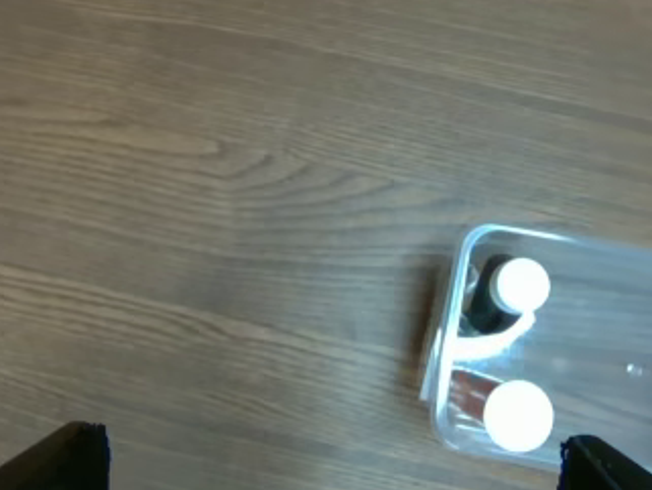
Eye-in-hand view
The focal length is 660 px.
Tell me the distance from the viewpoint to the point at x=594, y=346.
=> 18.9 inches.
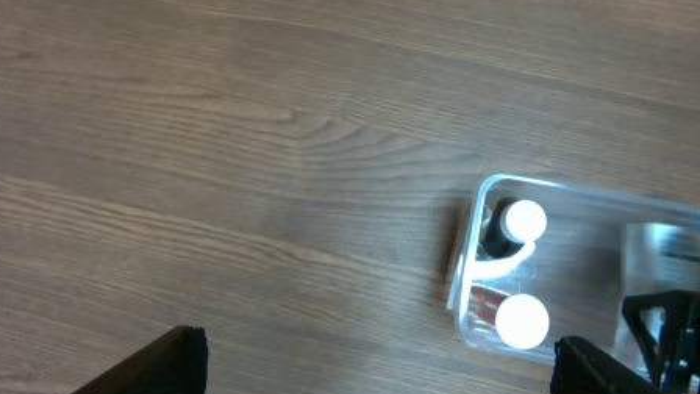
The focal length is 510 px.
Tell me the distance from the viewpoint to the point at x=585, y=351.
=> 3.3 inches.
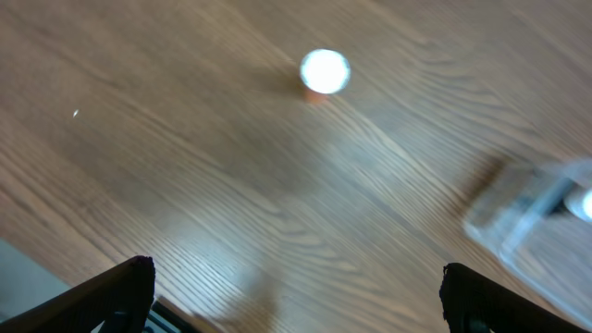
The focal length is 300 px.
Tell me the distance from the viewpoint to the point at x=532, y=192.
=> 12.1 inches.
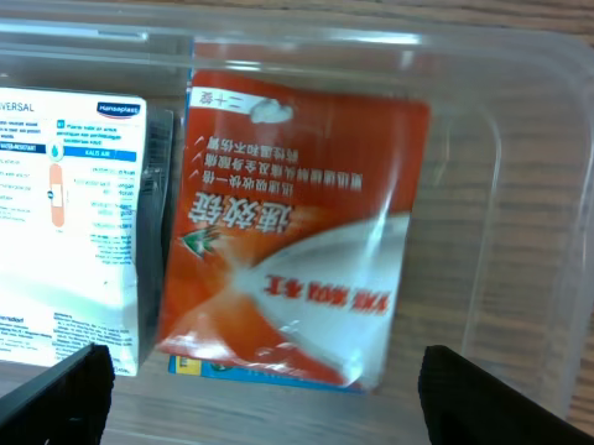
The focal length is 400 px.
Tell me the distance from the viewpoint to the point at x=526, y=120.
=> 7.1 inches.
